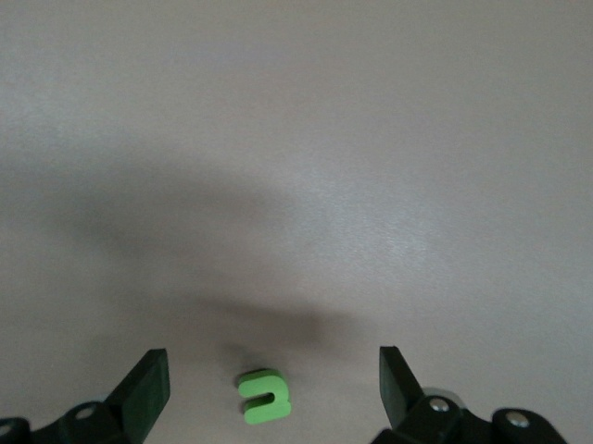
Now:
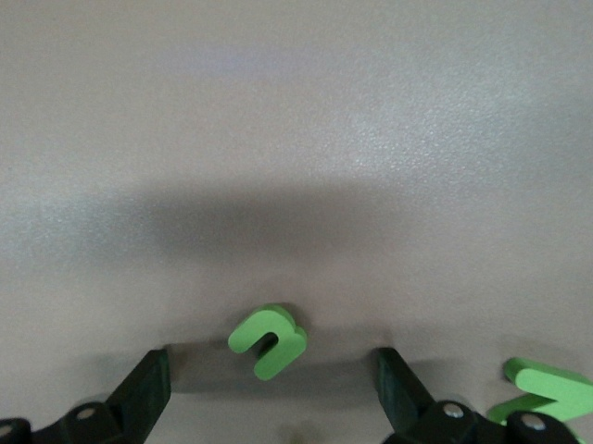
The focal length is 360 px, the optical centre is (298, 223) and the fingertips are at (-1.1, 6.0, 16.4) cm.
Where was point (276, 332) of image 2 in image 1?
[275, 394]
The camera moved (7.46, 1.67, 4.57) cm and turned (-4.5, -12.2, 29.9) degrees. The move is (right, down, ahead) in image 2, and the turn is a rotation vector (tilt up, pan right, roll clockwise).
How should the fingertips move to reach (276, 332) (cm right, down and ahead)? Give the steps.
In image 1: (275, 394)
Lens distortion: small
Corrected for the turn = (275, 394) rotated by (4.5, 12.2, -29.9) degrees = (430, 336)
Parallax in x = 430 − 276 = 154 px
Pixels from centre = 430 − 298 = 132 px
Depth = (focal length × move right − pixels from centre × move ahead) / parallax = (360 × 7.46 − 132 × 4.57) / 154 = (2685.6 − 603.24) / 154 = 2082.36 / 154 = 13.5 cm
Right of the camera = (x − centre x) × depth / focal length = (276 − 298) × 13.5 / 360 = -0.8 cm
Down from the camera = (y − centre y) × depth / focal length = (332 − 223) × 13.5 / 360 = 4.1 cm
From the fingertips = (right, down, depth) − fingertips = (-0.8, 4.1, 13.5) − (-1.1, 6.0, 16.4) = (0.3, -1.9, -2.9) cm
Between the fingers? no
